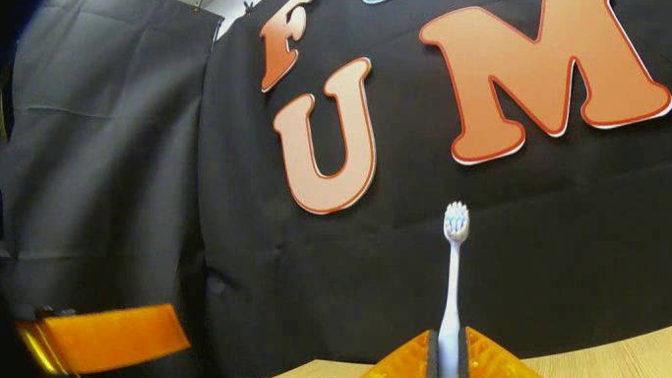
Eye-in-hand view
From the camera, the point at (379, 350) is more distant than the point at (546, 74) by 23 centimeters.
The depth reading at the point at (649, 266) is 26 centimeters.
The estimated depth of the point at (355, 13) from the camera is 61 centimeters.
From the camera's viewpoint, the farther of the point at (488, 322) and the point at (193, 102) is the point at (193, 102).
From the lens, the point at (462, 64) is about 44 centimeters away.
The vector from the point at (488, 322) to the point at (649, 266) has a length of 28 centimeters.
